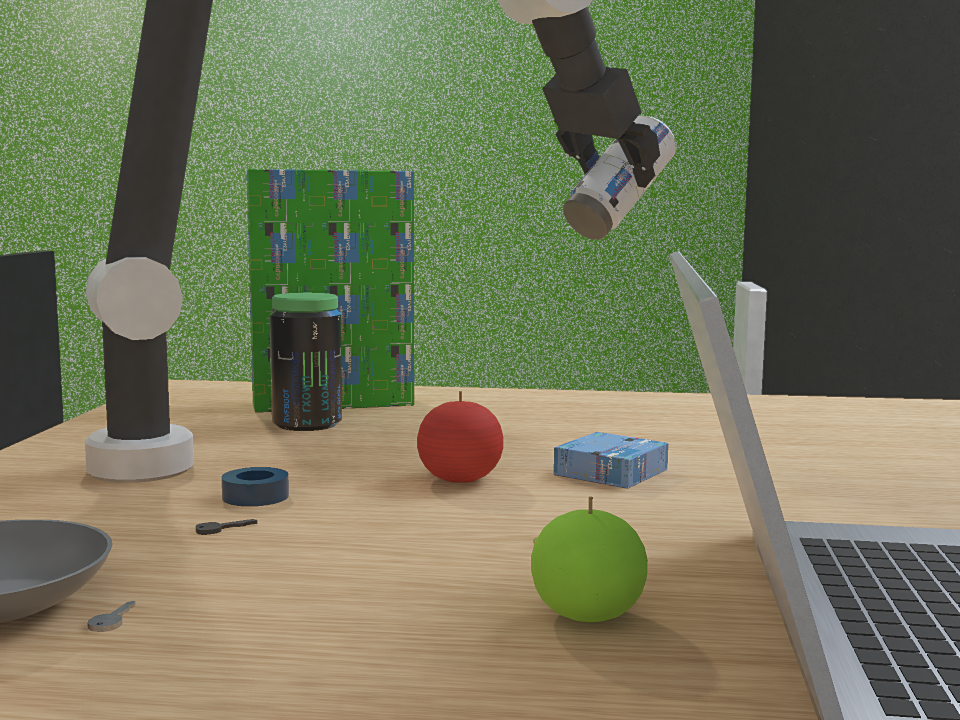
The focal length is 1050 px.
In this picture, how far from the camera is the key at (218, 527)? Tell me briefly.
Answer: About 80 cm from the camera.
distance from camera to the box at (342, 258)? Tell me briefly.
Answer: About 123 cm from the camera.
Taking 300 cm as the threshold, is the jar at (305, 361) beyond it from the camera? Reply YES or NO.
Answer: NO
